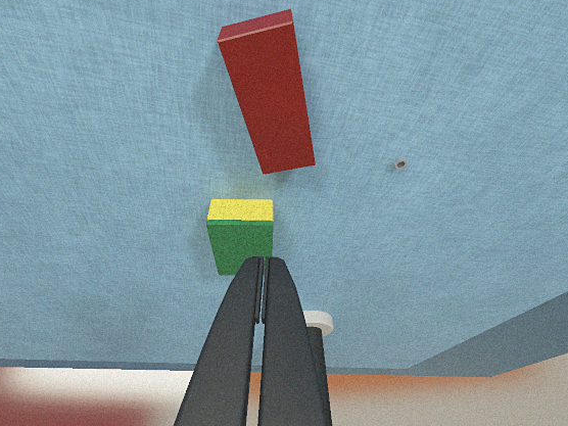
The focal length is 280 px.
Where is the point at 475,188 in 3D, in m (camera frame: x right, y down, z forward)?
(0.188, -0.024, 0.281)

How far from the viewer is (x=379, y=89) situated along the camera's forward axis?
203mm

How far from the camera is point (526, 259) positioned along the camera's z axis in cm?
38.7

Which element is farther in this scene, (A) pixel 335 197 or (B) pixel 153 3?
(A) pixel 335 197

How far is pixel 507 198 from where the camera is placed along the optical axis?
0.964ft

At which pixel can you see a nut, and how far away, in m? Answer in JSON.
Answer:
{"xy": [398, 160], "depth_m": 0.246}

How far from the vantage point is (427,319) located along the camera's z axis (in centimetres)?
54.0

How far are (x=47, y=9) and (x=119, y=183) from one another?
13.5 centimetres

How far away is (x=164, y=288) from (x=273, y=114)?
0.336m

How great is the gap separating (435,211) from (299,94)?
21.2 cm

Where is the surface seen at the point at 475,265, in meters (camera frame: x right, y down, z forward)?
(0.263, 0.071, 0.393)

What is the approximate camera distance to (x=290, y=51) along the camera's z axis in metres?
0.159

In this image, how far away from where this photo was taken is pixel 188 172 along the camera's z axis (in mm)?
254

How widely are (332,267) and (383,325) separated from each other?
260 mm

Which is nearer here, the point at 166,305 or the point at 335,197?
the point at 335,197

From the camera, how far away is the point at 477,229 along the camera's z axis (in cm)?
33.2

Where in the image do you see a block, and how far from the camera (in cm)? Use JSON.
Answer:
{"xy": [270, 89], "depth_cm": 17.5}

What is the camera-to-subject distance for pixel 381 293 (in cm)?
45.1

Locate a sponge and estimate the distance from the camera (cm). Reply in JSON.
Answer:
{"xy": [239, 232], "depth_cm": 26.7}
